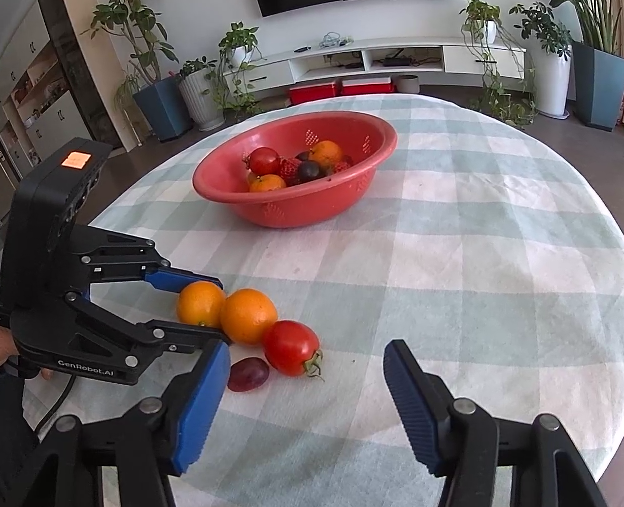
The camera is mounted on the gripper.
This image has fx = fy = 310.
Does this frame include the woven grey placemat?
no
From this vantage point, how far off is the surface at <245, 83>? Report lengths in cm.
Looking through the camera, the surface at <245, 83> is about 193.5 cm away.
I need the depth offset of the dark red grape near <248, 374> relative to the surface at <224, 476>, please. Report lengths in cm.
Subtracting the depth of the surface at <224, 476> from that of the dark red grape near <248, 374> gives 3.5 cm.
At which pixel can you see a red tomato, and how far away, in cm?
<291, 347>, 16.4 cm
